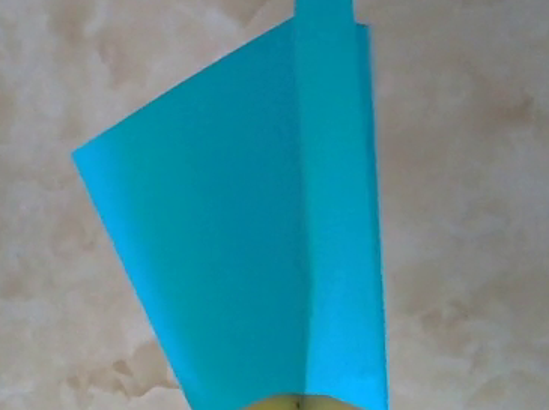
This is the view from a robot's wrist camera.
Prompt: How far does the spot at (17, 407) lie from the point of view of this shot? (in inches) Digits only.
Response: 13.9

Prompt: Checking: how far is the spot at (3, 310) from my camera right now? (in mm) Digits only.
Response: 367

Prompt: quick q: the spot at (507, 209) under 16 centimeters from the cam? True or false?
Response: False

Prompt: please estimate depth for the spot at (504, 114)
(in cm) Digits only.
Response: 23.5

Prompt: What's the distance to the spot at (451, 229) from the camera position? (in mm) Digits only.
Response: 241

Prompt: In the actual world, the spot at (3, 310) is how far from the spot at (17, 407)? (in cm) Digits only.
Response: 5.9

